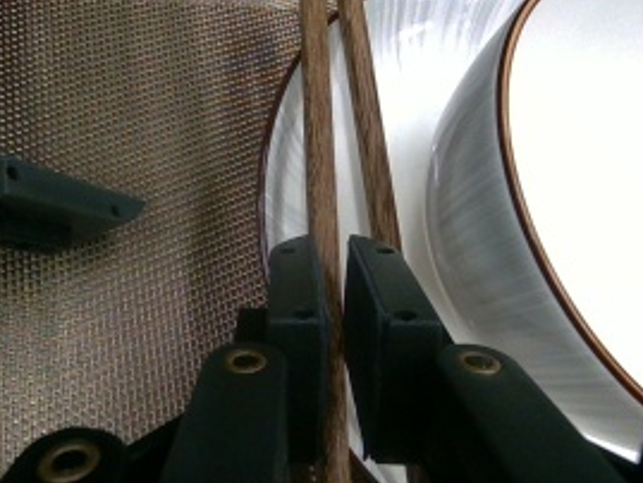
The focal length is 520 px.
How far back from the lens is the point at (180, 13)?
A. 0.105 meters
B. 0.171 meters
B
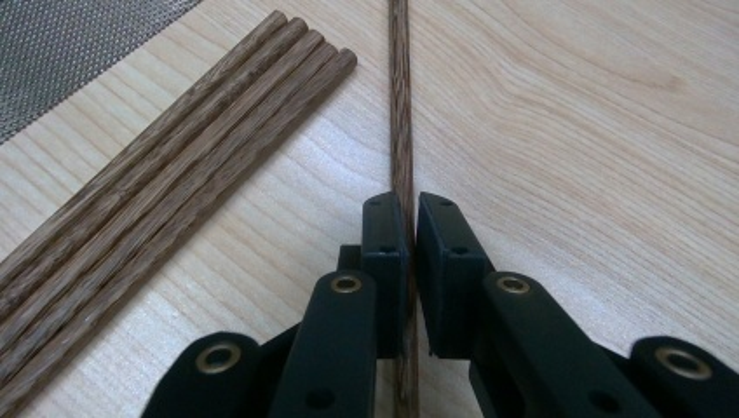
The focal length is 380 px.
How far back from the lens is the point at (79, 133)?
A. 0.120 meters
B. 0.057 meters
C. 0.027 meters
A
